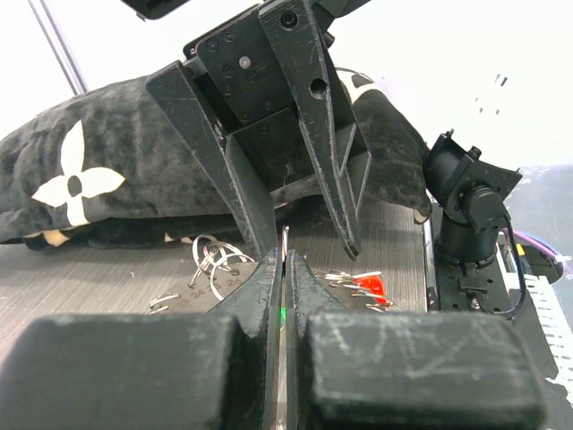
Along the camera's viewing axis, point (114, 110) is 45.7 cm out.
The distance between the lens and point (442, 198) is 36.1 cm.
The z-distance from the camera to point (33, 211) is 47.8 cm.
